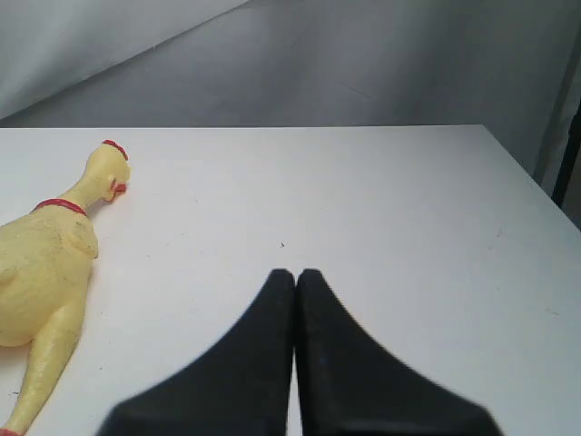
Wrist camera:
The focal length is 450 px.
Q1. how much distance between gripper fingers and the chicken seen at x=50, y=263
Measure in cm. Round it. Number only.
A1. 27

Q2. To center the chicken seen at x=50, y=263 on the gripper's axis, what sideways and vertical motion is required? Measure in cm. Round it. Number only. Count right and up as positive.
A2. (-17, -8)

